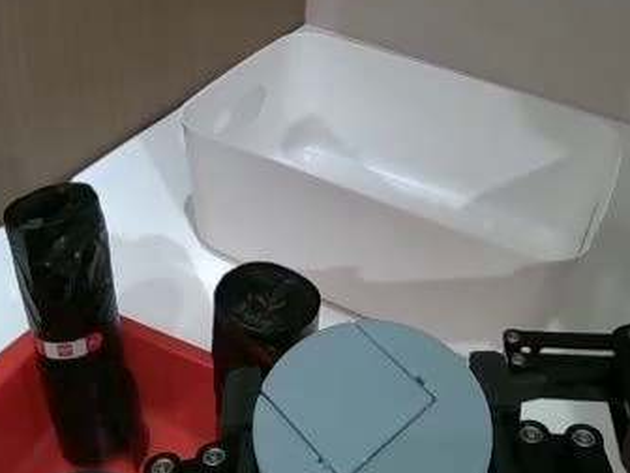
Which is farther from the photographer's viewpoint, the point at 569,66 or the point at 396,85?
the point at 569,66

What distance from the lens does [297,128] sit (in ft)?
2.179

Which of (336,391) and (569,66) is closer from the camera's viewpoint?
(336,391)

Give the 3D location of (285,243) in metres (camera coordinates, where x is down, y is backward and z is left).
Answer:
(0.004, -0.521, 0.020)

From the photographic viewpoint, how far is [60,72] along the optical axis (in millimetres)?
569

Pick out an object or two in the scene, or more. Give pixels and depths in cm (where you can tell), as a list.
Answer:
- white box [390, 188]
- pale blue-grey lid [370, 428]: 17.1 cm

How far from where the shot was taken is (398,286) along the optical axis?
490mm

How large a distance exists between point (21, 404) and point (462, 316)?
10.39 inches

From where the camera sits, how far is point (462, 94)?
0.583 meters

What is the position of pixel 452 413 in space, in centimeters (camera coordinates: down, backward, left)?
(3.9, -17.1, -3.1)

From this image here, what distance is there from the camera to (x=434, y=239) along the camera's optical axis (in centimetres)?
44.7

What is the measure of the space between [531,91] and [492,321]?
1.320 ft

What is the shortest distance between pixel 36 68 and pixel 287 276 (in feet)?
1.041

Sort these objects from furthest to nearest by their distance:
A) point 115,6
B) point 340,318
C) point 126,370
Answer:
1. point 115,6
2. point 340,318
3. point 126,370

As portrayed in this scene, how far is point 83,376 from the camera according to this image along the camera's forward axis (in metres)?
0.398

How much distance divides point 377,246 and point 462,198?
0.187 m

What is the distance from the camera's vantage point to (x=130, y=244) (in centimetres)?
58.2

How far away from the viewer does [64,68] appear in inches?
22.45
